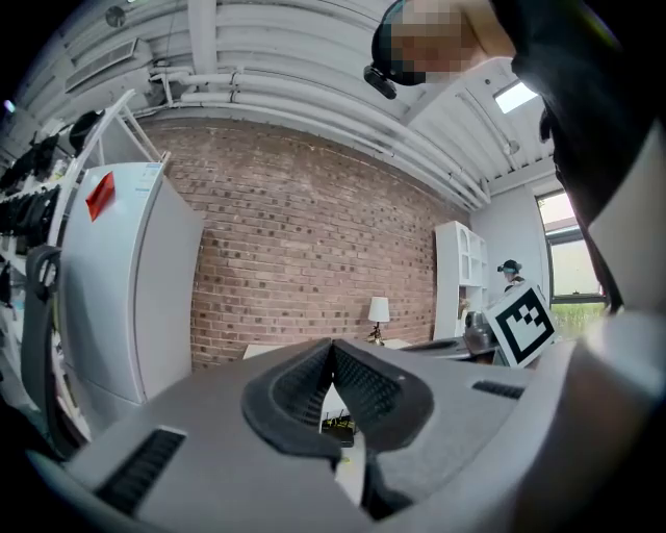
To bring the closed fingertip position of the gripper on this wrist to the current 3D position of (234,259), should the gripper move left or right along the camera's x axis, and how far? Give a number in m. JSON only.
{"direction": "left", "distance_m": 0.660}

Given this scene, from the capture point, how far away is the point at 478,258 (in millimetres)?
1572

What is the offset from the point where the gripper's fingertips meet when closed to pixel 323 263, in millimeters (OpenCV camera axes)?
(-81, -62, 1060)

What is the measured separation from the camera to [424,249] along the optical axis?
1.61 metres

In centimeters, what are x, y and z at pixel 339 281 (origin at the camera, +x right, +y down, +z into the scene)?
(5.3, 12.8, 120.5)

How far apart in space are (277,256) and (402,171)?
5.720ft

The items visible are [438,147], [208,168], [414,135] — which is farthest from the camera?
[438,147]

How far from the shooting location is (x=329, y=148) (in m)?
1.31

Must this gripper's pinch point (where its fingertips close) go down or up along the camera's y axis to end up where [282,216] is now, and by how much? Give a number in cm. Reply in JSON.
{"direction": "up", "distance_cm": 41.3}

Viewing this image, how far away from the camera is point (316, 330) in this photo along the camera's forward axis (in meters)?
1.10

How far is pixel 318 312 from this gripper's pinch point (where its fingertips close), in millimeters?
1059

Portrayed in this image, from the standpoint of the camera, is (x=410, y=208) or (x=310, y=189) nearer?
(x=310, y=189)

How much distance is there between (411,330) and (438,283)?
0.60m

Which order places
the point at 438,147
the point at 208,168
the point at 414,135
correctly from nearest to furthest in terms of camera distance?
the point at 208,168 < the point at 414,135 < the point at 438,147

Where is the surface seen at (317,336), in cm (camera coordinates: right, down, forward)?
(-11.1, 53.2, 109.8)

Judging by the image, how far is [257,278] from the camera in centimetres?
98.9

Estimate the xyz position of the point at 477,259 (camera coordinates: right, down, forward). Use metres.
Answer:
(1.795, -0.067, 1.549)

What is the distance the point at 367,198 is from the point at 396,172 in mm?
663

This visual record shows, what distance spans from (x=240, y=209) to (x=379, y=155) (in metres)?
1.51

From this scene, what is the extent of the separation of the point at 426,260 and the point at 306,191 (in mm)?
1437

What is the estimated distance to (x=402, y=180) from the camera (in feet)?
5.33

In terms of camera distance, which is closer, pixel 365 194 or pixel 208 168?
pixel 208 168

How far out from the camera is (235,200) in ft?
3.20

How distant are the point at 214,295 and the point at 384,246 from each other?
4.596ft

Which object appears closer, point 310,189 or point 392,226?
point 310,189

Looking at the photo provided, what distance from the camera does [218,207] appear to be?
0.92m

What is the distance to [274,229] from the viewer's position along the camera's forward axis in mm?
1060
